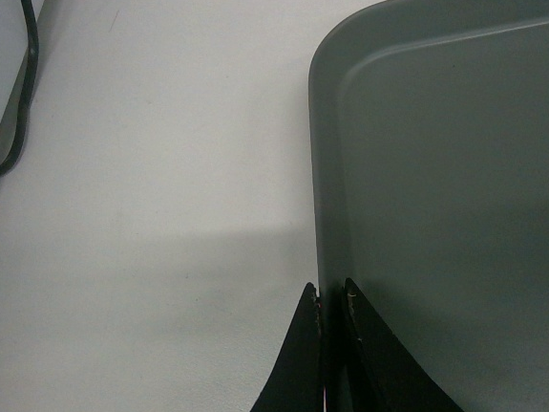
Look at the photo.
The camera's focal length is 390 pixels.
How far off is the tray at 455,162 from whoever took this picture, in inches? Digits only.
Answer: 5
